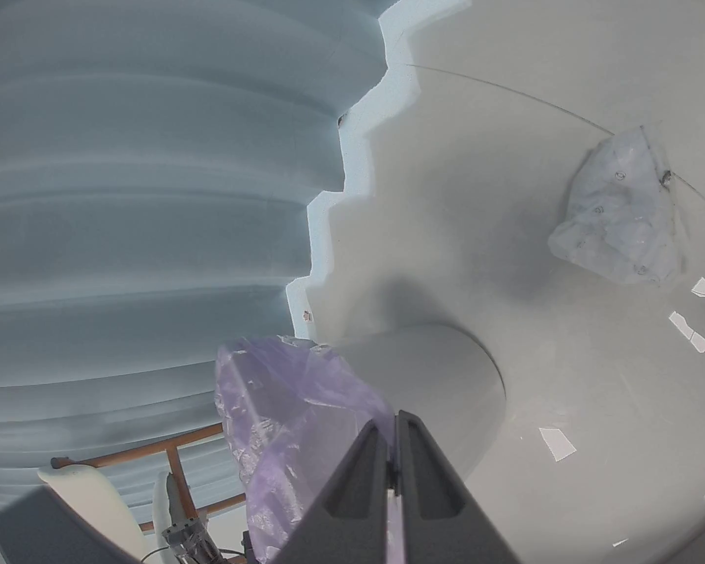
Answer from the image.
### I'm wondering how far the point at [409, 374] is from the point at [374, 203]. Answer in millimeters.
276 mm

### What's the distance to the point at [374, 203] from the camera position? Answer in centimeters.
38.7 cm

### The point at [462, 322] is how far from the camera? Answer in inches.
10.9 in

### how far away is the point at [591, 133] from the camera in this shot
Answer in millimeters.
149 mm

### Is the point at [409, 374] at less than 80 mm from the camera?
no

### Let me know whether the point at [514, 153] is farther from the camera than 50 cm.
no

